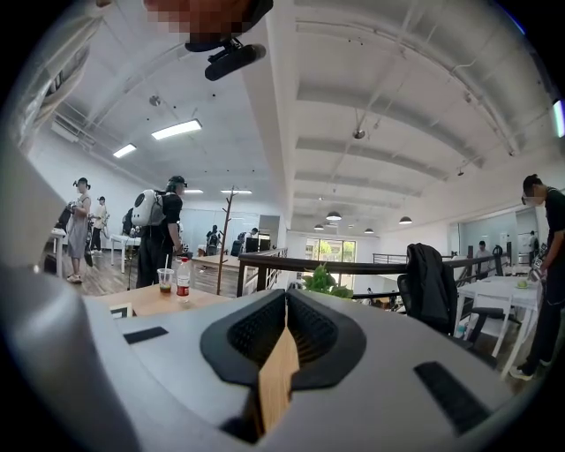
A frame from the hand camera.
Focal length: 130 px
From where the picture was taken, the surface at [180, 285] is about 53.1 centimeters away.
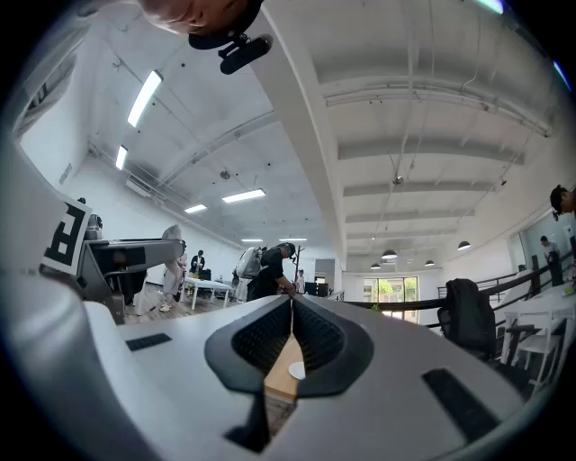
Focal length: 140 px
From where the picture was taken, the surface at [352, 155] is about 240.3 centimeters away.
